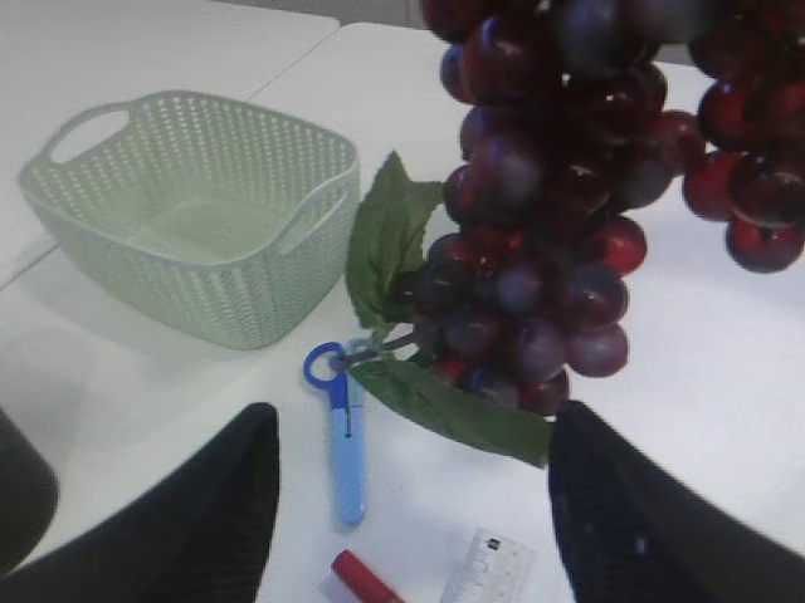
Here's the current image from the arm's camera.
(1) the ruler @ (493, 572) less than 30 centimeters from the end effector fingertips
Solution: Yep.
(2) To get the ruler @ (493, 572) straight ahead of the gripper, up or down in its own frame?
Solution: Down.
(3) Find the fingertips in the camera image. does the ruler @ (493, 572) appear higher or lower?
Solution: Lower.
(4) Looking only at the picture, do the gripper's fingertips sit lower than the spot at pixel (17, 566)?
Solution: Nope.
